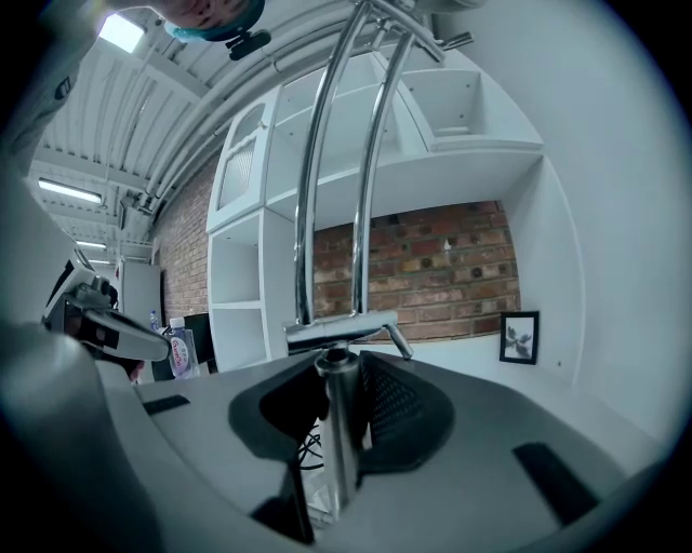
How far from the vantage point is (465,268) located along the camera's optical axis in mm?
481

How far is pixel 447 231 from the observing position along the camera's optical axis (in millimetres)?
505

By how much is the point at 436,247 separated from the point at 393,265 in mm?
162

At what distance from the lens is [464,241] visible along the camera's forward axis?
0.48 meters

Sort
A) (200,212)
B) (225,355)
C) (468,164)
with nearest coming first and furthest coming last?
1. (468,164)
2. (225,355)
3. (200,212)

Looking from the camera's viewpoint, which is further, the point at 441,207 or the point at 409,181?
the point at 441,207

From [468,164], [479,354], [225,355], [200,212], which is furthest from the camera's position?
[200,212]

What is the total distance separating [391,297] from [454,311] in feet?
0.73

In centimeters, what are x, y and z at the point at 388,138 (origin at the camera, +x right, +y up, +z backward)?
(15.9, 51.8, -50.5)

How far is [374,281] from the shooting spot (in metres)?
0.58

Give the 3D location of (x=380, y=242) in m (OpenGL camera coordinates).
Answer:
(0.121, 0.118, -0.583)

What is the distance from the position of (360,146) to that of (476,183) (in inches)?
17.63

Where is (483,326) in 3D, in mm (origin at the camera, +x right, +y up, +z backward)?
(467, -177, -447)

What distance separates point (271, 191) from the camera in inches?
16.14

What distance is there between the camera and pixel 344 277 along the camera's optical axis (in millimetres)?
622

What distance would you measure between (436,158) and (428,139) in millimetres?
39

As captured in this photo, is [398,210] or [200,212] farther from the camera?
[200,212]

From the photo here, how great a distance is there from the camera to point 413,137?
28.3cm

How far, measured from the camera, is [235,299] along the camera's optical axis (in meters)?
0.53

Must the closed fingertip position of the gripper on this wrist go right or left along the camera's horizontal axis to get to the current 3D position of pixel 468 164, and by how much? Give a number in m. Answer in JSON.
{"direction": "right", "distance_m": 0.268}

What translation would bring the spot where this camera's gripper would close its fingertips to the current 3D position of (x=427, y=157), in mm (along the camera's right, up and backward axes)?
(163, 281, -150)

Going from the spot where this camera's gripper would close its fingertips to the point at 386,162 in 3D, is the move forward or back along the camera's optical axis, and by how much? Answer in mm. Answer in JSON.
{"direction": "forward", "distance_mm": 175}

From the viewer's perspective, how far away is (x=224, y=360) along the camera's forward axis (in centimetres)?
44.2

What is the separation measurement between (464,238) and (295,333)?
2.015 feet

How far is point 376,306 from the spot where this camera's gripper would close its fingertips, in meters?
0.49

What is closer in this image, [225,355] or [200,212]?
[225,355]

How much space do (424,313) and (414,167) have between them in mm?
441
